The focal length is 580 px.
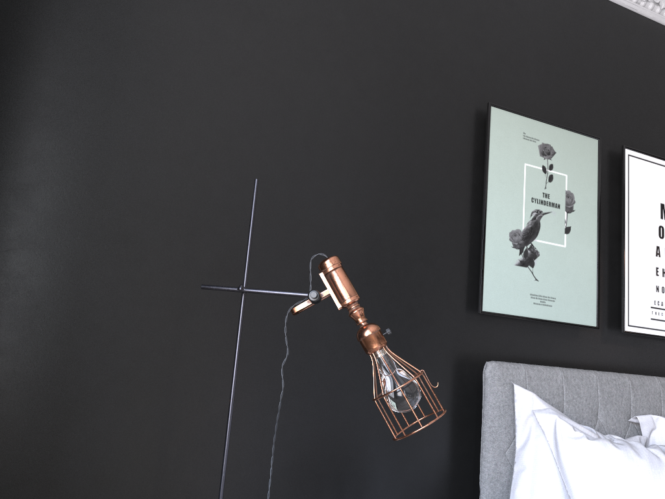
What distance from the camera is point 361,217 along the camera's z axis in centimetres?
261

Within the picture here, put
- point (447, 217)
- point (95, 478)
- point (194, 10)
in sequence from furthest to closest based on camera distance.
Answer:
point (447, 217) → point (194, 10) → point (95, 478)

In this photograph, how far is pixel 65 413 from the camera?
2.03 metres

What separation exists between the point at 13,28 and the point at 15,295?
3.20ft

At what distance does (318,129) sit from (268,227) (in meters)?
0.51

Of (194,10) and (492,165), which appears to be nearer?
(194,10)

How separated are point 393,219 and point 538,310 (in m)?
0.91

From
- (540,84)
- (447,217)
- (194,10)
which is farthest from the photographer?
(540,84)

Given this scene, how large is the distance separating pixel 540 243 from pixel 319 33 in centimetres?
151

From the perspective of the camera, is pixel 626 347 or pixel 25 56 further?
pixel 626 347

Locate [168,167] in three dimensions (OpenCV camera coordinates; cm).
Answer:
(-65, -37, 228)

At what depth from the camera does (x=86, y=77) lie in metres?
2.19

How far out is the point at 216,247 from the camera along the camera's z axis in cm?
232

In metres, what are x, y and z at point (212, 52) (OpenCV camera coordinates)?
(-0.50, -0.87, 2.41)

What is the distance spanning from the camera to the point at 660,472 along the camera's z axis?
226 cm

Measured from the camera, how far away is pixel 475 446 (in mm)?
2721

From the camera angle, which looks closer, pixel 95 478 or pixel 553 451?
pixel 95 478

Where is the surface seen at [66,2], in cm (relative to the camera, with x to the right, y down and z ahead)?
(-101, -98, 219)

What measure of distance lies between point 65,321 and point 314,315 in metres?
0.97

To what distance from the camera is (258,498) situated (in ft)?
7.45

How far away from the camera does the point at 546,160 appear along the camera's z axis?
3.06m

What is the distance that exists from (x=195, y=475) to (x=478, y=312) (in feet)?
4.80

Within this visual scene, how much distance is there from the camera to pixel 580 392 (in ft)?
9.23
